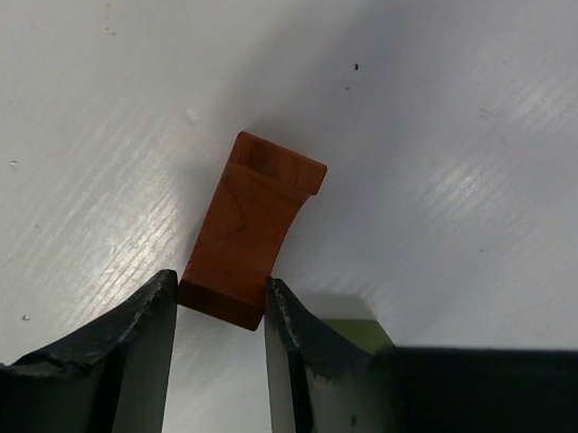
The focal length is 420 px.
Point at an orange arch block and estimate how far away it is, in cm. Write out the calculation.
Pixel: (253, 219)
Edges: (215, 317), (284, 148)
Span in pixels = √((284 - 215)² + (317 - 148)²) = 183 px
True span ≈ 6.3 cm
Depth = focal length · true span / span in pixels = 420 · 6.3 / 183 = 14.5 cm
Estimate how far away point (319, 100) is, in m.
0.155
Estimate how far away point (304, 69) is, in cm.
15.3
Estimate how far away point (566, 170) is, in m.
0.159
